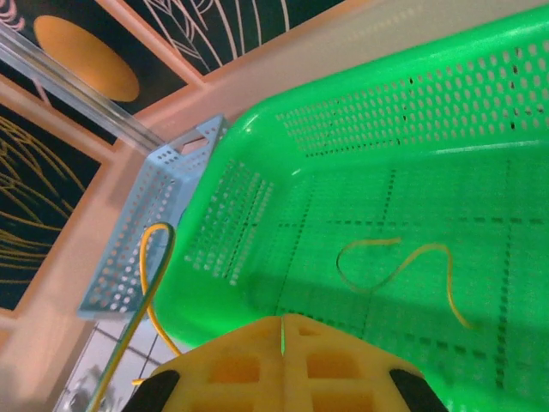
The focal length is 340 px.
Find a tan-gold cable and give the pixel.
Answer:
(159, 227)

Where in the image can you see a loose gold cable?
[426,248]

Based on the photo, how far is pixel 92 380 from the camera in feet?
1.632

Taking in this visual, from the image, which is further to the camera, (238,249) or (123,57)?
(123,57)

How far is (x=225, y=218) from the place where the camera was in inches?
15.17

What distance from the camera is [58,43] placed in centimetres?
55.9

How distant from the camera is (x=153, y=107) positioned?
0.646 metres

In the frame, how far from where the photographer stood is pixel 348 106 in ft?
1.064

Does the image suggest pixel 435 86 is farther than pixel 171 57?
No

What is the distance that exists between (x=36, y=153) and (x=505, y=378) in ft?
2.408

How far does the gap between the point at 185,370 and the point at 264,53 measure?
17.45 inches

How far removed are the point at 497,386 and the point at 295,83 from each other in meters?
0.401

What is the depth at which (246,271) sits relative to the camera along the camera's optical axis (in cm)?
39.3

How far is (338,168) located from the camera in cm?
38.9

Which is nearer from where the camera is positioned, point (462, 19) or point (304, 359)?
point (304, 359)

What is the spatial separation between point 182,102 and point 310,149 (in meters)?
0.312

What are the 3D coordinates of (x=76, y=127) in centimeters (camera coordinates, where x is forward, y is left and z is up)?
(65.9, 38.7, 16.1)

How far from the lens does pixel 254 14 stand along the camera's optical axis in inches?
15.55

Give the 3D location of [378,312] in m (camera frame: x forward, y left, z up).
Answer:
(0.279, -0.086, -0.084)
